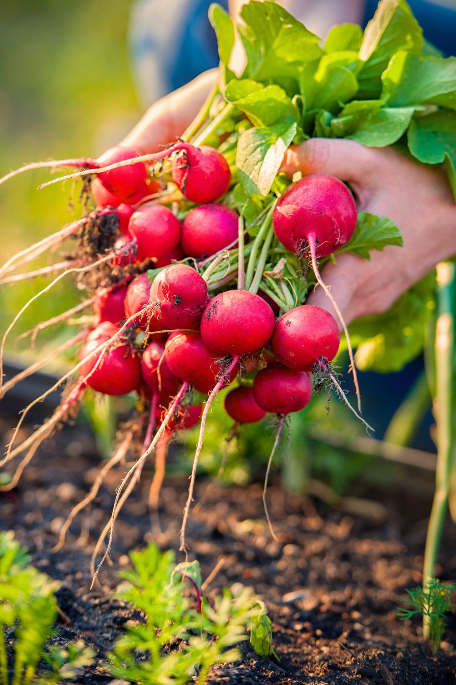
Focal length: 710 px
How far from the camera would you say the radish stem at (x=241, y=255) is, in millimetres?
290
Is it the case that the green plant stalk at (x=441, y=415) lies farther from the camera than the red radish at (x=318, y=227)? (Y/N)
Y
In three-dimensional space, how far apart are the radish root at (x=133, y=481) and the green plant stalk at (x=441, y=415), in millimetres?
195
pixel (x=383, y=565) further from lens than the radish root at (x=133, y=481)
(Y/N)
Y
How far off is pixel (x=131, y=371) from whoever took this picture, in millimetres?
314
From the camera, how far is pixel (x=145, y=224), in millimetres?
302
